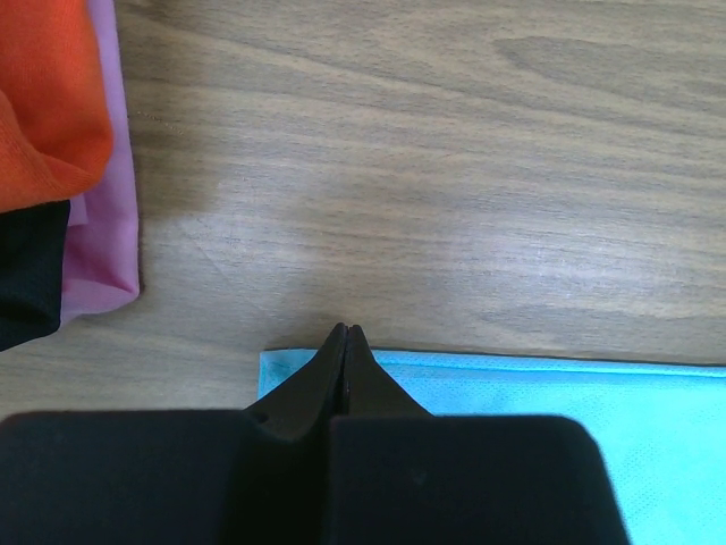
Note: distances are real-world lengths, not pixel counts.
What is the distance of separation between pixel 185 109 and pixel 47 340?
9.3cm

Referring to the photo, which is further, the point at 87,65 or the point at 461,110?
the point at 461,110

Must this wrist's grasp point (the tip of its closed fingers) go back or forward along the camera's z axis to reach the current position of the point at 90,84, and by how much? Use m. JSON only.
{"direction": "back", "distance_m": 0.045}

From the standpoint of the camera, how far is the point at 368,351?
116mm

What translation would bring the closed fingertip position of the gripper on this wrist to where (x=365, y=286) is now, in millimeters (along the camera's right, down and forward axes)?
(6, -16, 9)

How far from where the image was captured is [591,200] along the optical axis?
15.9cm

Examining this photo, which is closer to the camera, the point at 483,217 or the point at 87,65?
the point at 87,65

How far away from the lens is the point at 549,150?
0.157 meters

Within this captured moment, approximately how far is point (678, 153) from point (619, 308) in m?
0.060

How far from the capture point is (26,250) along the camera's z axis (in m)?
0.116

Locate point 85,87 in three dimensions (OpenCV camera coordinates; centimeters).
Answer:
(-6.6, -4.5, 10.3)

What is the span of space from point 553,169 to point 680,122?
50 millimetres

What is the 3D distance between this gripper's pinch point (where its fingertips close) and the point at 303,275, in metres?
0.026

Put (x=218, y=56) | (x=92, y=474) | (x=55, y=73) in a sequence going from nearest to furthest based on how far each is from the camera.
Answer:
(x=92, y=474), (x=55, y=73), (x=218, y=56)

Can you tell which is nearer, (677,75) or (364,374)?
(364,374)

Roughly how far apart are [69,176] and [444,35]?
0.403 ft

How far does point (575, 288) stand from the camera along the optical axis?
0.162 meters

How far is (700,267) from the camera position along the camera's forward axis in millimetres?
164

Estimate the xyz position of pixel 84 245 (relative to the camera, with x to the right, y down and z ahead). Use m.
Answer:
(-0.091, -0.010, 0.143)

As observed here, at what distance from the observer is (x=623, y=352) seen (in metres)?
0.165

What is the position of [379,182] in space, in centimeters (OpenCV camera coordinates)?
(0.5, -3.3, 15.5)

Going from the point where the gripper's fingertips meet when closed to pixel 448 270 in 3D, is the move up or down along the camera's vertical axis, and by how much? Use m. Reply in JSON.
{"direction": "up", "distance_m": 0.021}

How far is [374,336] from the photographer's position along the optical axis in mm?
160

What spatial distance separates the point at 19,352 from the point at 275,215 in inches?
3.99

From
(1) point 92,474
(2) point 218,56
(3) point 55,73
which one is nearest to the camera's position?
(1) point 92,474

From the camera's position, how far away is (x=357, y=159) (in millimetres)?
153

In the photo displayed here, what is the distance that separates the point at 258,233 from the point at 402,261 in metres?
0.051
